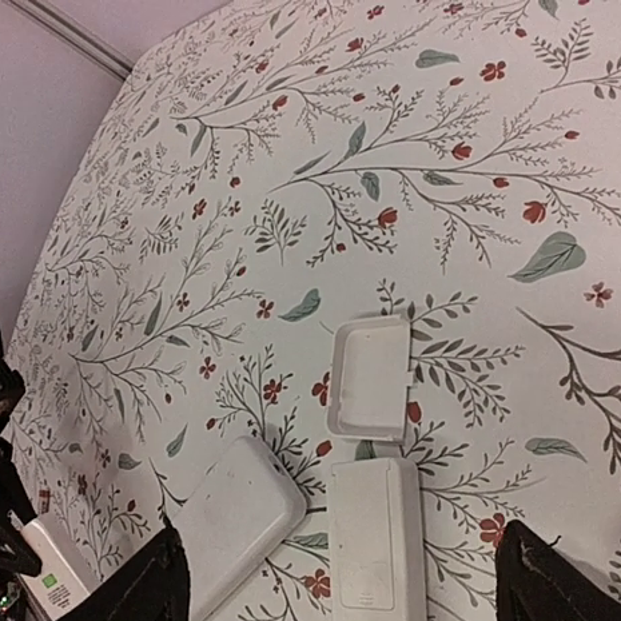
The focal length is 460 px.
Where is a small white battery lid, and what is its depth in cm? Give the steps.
Location: (371, 378)
Edges: (364, 439), (375, 317)
Apparent size = sqrt((375 - 364)^2 + (439 - 317)^2) = 122 px
Actual size: about 5.7 cm
Depth = focal length * actual size / apparent size = 460 * 5.7 / 122 = 21.5 cm
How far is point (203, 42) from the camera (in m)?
0.478
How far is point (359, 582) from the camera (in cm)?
15.8
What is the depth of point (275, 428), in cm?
23.3
